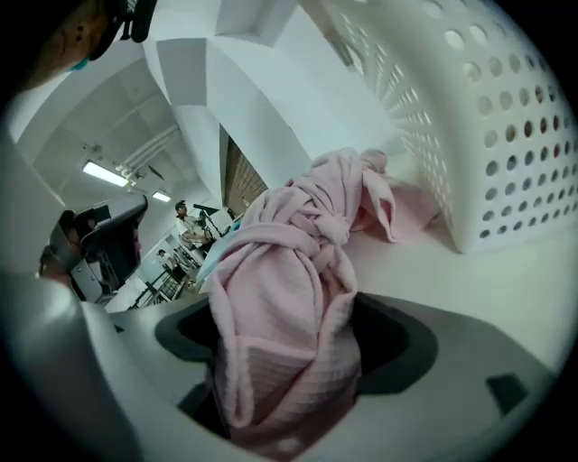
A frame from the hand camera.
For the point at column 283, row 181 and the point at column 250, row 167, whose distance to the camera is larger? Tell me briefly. The point at column 250, row 167 is further.
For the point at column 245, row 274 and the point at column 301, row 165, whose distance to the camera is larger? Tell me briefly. The point at column 301, row 165 is further.
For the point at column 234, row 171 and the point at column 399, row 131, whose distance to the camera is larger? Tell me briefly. The point at column 234, row 171 is further.
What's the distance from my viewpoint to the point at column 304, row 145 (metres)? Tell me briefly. The camera is 0.33 m from the point at column 304, row 145.
